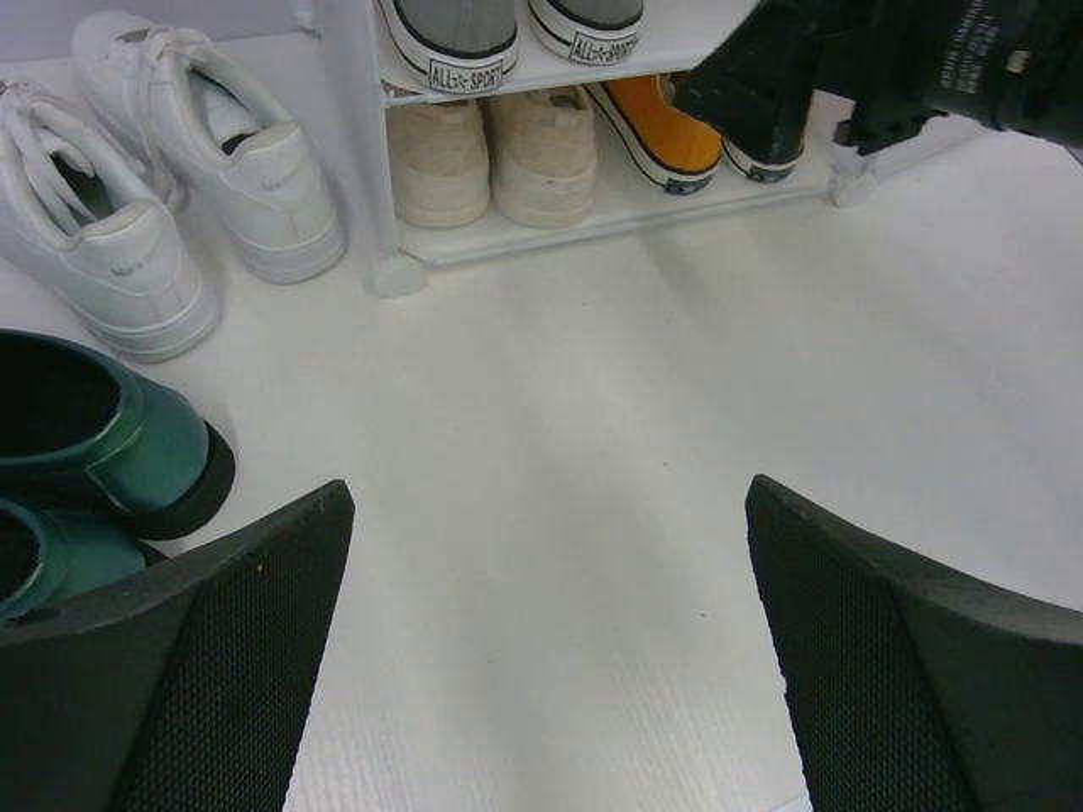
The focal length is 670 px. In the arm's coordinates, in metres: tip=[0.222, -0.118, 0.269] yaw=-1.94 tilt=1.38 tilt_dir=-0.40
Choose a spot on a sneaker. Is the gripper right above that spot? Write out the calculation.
Sneaker: at (538, 127)
Where the gripper would land: (487, 661)
Gap right in the picture ≈ 0.017 m
Gap up in the picture ≈ 0.333 m
Picture right, in the arm's axes = (cos(yaw), sin(yaw)) = (cos(-1.94), sin(-1.94)) = (-0.361, -0.933)
Picture up, in the arm's axes = (-sin(yaw), cos(yaw)) = (0.933, -0.361)
Move = gap right × picture right + gap up × picture up = 0.017 × (-0.361, -0.933) + 0.333 × (0.933, -0.361) = (0.305, -0.136) m
Target = tip + move = (0.222, -0.118) + (0.305, -0.136) = (0.527, -0.254) m
Distance to move = √(0.305² + (-0.136)²) = 0.334 m
Lined up (within 0.02 m)? 0.334 ≥ 0.02, so no
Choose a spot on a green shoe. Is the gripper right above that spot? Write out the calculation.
Green shoe: at (104, 440)
Where the gripper would land: (487, 661)
Gap right in the picture ≈ -0.185 m
Gap up in the picture ≈ 0.079 m
Picture right, in the arm's axes = (cos(yaw), sin(yaw)) = (cos(-1.94), sin(-1.94)) = (-0.361, -0.933)
Picture up, in the arm's axes = (-sin(yaw), cos(yaw)) = (0.933, -0.361)
Move = gap right × picture right + gap up × picture up = -0.185 × (-0.361, -0.933) + 0.079 × (0.933, -0.361) = (0.140, 0.144) m
Target = tip + move = (0.222, -0.118) + (0.140, 0.144) = (0.362, 0.026) m
Distance to move = √(0.140² + 0.144²) = 0.201 m
Lined up (within 0.02 m)? 0.201 ≥ 0.02, so no
